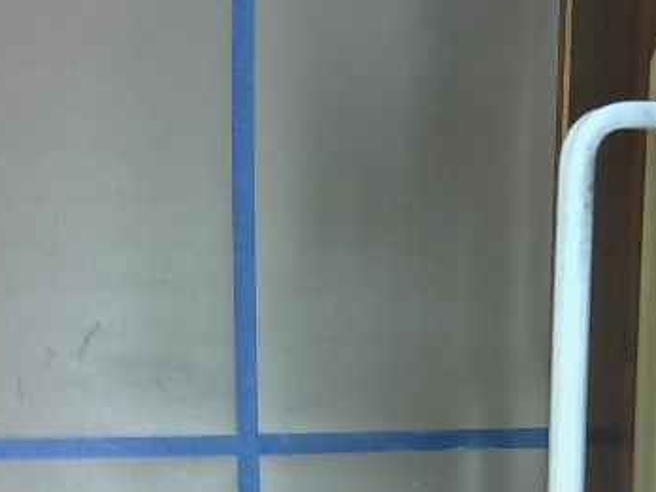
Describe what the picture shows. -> A smooth grey surface is crossed by two blue strips, with a white bent bar and a brown edge on the right.
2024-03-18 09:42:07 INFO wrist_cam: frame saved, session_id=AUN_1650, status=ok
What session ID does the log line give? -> AUN_1650
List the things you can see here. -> grey surface, blue strips, white bent bar, brown edge
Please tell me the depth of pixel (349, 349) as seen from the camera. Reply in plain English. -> Pixel (349, 349) lies at roughly 404 millimetres from the camera.
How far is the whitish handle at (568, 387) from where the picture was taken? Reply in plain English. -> Judging by eye, the whitish handle at (568, 387) is 253 millimetres from the camera.
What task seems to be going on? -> unclear, no task is visible
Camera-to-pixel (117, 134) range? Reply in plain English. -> Pixel (117, 134) sits 395 millimetres from the camera.
